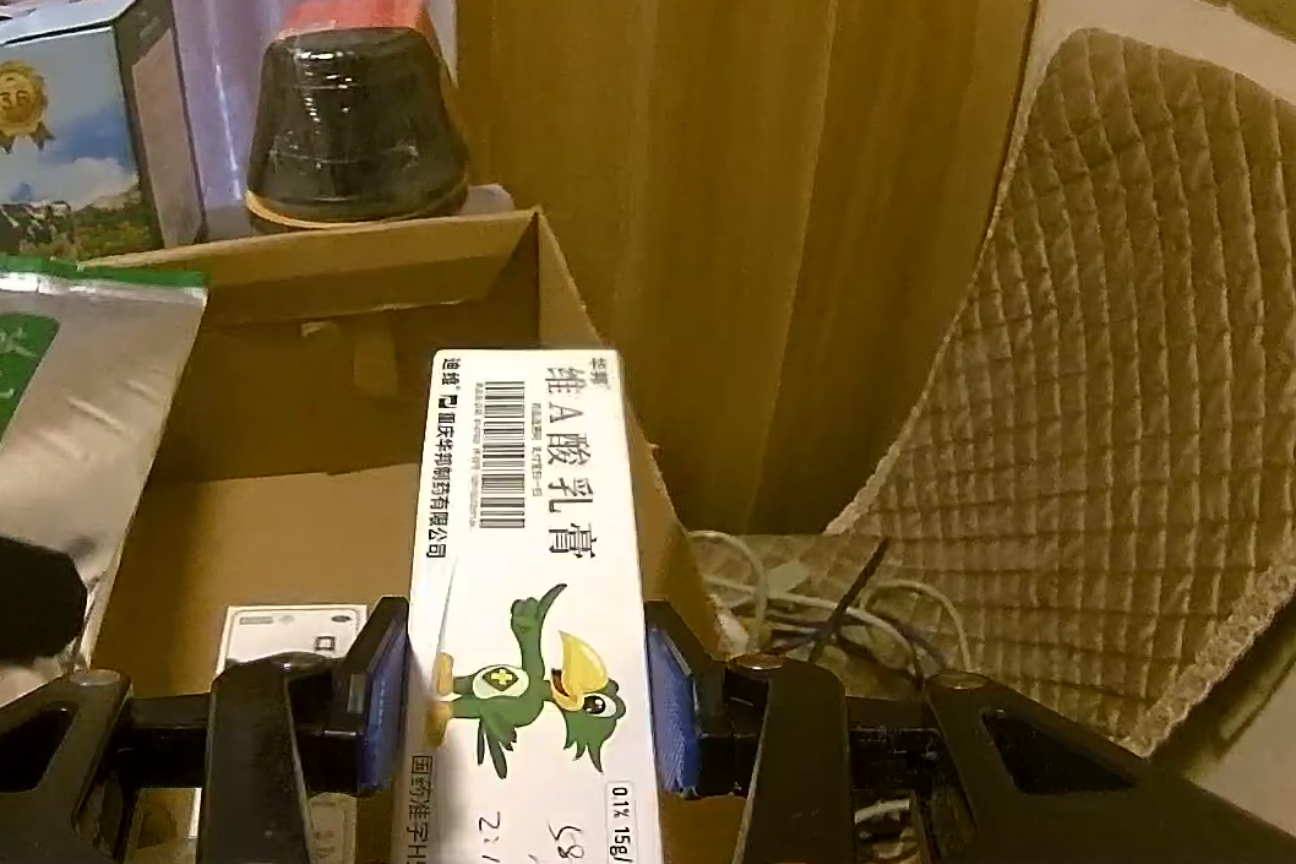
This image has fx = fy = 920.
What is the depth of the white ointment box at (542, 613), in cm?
13.9
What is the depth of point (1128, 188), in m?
0.53
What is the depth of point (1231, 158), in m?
0.43
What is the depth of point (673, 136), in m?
0.71
